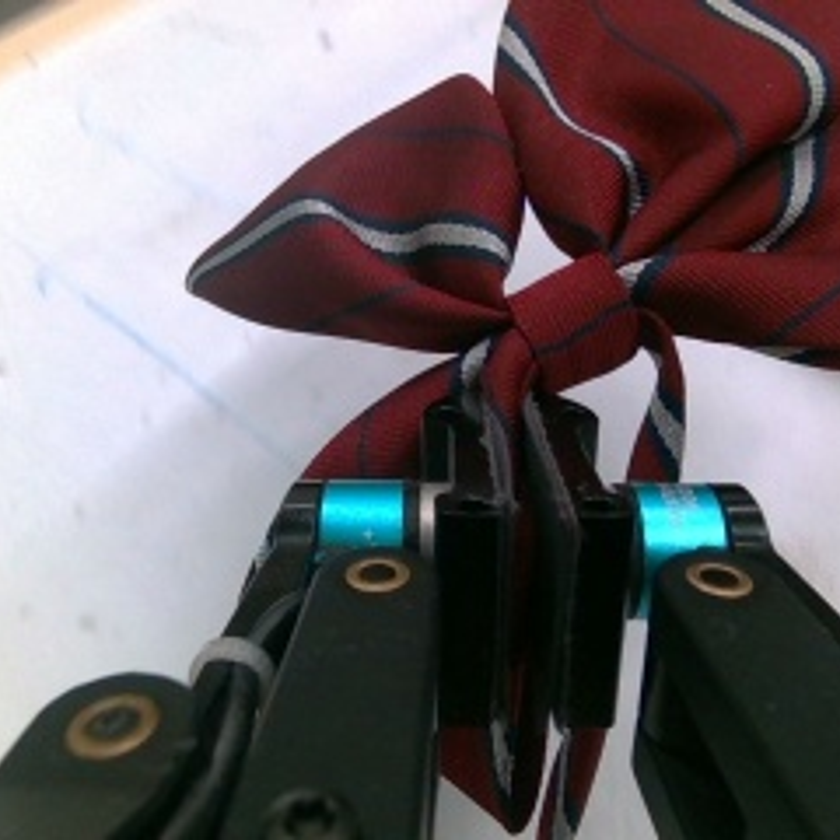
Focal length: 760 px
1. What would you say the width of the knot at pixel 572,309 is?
Approximately 1.4 centimeters
